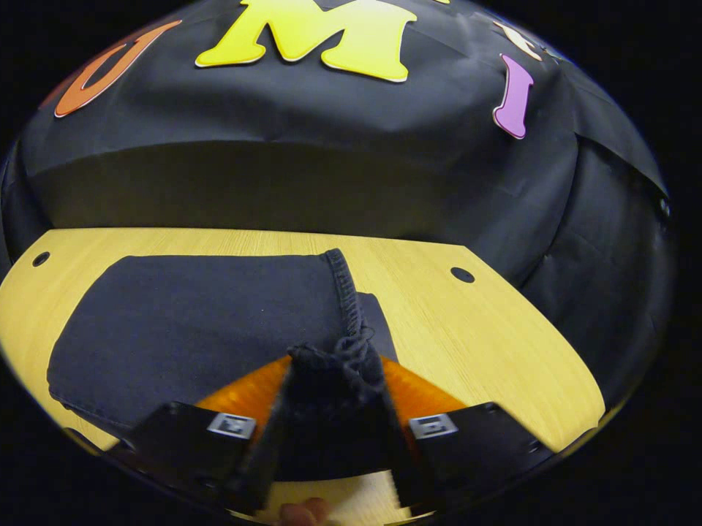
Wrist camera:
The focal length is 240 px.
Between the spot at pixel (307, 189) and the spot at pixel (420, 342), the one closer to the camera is the spot at pixel (420, 342).
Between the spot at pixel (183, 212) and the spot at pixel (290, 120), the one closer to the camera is the spot at pixel (290, 120).
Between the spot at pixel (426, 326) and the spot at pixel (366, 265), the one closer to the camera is the spot at pixel (426, 326).
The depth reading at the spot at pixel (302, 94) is 285 mm.
